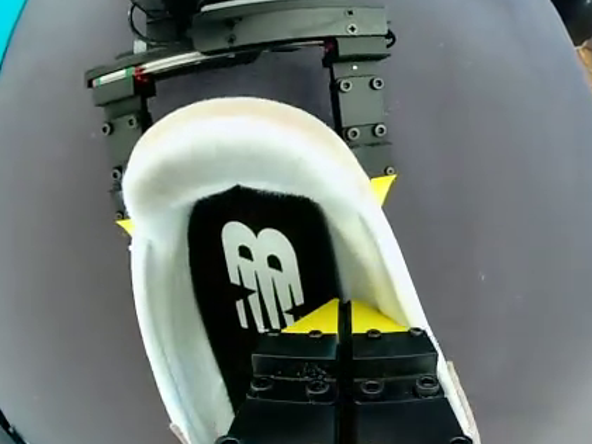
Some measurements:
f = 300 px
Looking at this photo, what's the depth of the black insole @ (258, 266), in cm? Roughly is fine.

12 cm

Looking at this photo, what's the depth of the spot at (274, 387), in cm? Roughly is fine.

7 cm

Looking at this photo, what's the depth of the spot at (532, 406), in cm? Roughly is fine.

17 cm

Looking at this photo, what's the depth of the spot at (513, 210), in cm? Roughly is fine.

17 cm

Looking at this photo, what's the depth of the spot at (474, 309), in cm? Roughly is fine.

17 cm

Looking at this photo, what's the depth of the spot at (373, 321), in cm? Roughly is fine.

9 cm

